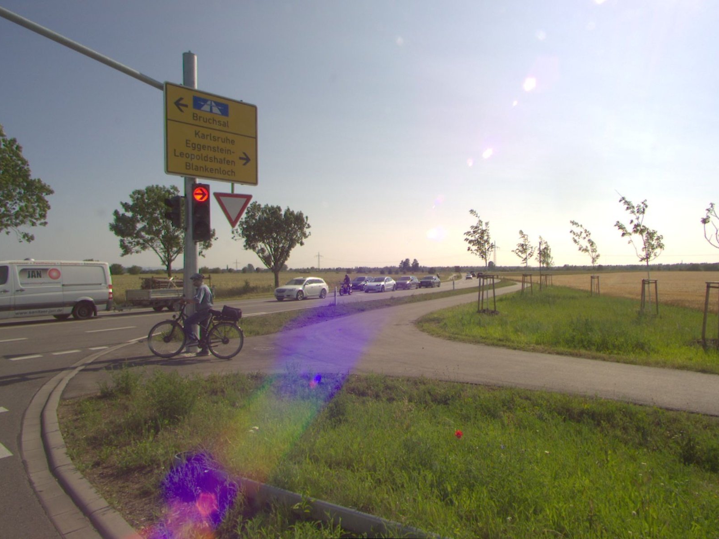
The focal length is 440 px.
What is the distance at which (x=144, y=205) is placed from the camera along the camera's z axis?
1485 inches

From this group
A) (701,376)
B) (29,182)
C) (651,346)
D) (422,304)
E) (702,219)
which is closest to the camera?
(701,376)

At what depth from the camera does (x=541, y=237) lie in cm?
4600

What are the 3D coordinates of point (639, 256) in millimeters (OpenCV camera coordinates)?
(13828, -625, 21393)

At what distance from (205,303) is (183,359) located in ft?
3.67

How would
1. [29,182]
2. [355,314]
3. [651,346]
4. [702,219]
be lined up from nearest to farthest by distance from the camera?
[651,346] → [702,219] → [355,314] → [29,182]

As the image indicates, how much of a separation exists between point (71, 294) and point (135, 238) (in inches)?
843

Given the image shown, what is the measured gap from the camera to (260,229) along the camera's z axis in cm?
4918

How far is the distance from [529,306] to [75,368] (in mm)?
22893

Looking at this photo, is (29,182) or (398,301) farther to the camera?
(29,182)

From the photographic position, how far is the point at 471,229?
846 inches

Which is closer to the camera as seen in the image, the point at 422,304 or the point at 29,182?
the point at 422,304

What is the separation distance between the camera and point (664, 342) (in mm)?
11996

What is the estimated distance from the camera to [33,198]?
28.3 metres

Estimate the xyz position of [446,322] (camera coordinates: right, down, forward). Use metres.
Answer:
(3.11, 1.80, 15.60)

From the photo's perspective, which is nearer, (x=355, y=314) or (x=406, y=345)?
(x=406, y=345)

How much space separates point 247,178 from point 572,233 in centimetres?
3315

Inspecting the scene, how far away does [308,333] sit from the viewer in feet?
43.3

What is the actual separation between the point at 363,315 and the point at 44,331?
11498 mm

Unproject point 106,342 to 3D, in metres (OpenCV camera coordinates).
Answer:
(-6.02, 1.68, 10.68)

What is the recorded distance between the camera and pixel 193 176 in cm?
919

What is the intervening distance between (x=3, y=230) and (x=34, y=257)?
19504mm

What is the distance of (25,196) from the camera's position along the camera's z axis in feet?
94.4
